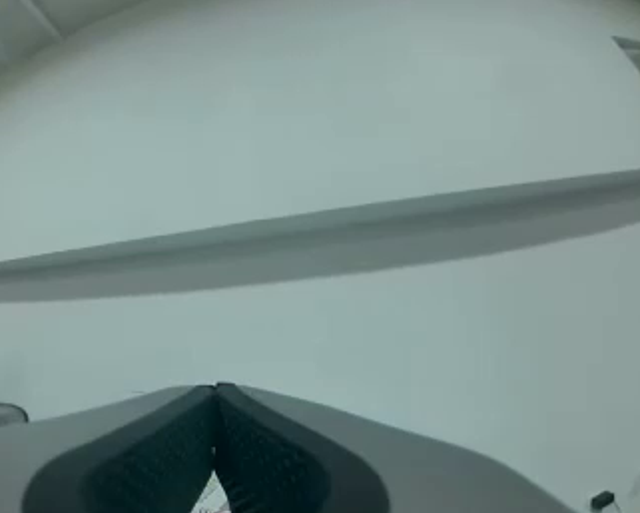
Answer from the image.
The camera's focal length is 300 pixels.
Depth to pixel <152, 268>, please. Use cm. 98.4
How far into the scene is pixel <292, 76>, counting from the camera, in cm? 103.2
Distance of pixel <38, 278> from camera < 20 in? no
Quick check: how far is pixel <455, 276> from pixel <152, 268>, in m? 1.038
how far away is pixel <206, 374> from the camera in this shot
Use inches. 34.6
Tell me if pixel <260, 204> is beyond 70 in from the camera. no
